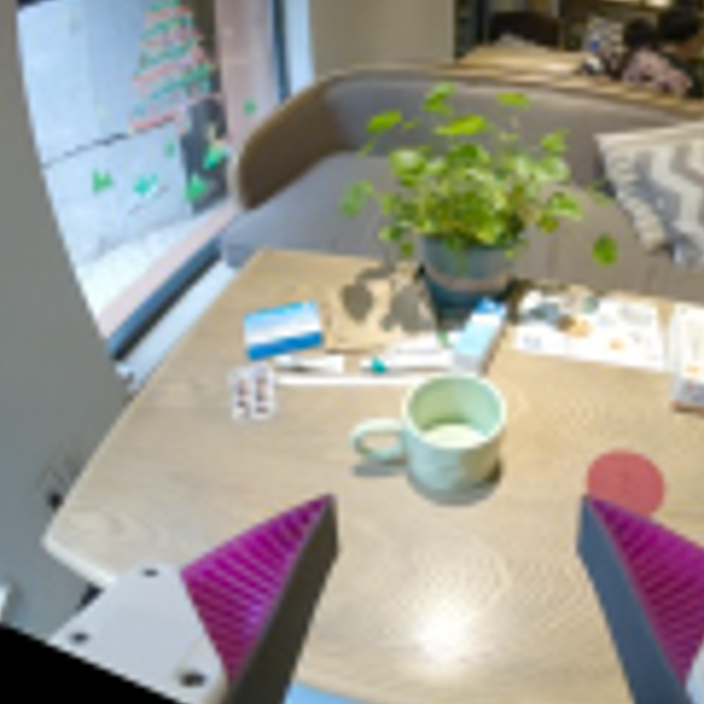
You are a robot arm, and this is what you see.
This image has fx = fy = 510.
real distance the spot at pixel (596, 107) to the leafy potted plant at (468, 200) (metres): 1.110
dist the spot at pixel (637, 288) to the cushioned bench at (561, 247) (metres): 0.236
depth of the leafy potted plant at (468, 200) (metres): 0.599
the spot at pixel (637, 288) vs the spot at pixel (247, 503) depth delta (metres): 0.567
the spot at pixel (637, 165) → the pale wooden table at (509, 625) length (metres): 1.315
farther from camera (the pale wooden table at (509, 625) vs the cushioned bench at (561, 247)): cushioned bench
greater camera distance (the spot at pixel (648, 689), the spot at pixel (125, 177)): spot at pixel (125, 177)
